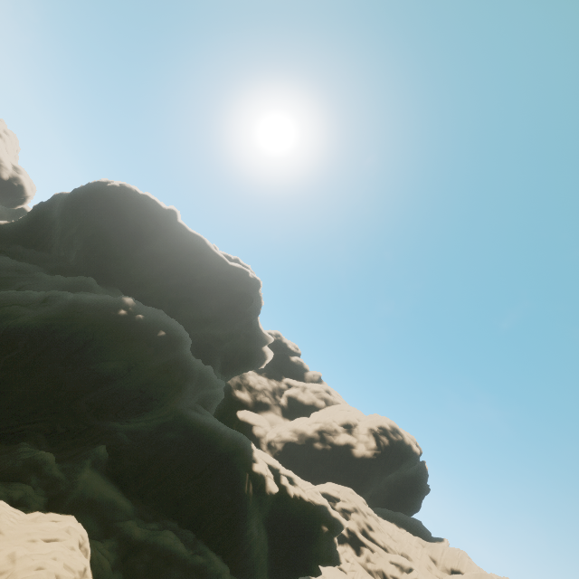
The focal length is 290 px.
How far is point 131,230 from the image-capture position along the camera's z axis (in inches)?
1865

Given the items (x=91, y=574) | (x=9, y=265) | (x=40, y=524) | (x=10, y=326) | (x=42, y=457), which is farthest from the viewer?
(x=9, y=265)

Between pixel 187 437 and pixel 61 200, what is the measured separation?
4477 cm

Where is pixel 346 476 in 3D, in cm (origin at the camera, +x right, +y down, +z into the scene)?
(1533, 4985, 7725)

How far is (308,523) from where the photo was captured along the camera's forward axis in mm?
34812

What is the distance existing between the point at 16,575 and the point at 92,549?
6.15 metres

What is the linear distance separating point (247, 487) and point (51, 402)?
2023 cm

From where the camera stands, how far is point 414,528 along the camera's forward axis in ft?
224

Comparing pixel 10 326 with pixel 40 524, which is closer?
pixel 40 524

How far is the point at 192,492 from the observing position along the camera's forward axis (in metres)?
28.3

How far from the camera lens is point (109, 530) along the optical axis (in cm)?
2006

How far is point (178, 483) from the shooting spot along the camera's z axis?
27.8m

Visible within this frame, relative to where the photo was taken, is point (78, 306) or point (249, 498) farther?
point (249, 498)

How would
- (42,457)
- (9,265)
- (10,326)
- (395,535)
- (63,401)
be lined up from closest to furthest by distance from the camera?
(42,457), (10,326), (63,401), (9,265), (395,535)

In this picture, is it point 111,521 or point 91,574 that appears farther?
point 111,521

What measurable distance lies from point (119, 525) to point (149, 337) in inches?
575

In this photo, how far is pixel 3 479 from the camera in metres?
17.3

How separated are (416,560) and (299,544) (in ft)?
124

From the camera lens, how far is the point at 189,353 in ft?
107

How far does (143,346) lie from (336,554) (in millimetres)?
35542

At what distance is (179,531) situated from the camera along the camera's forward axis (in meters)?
25.0

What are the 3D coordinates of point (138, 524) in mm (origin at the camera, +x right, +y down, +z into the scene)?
(-11780, 18360, 22641)

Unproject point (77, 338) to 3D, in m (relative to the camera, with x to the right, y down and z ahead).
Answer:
(-18.62, 4.33, 25.41)
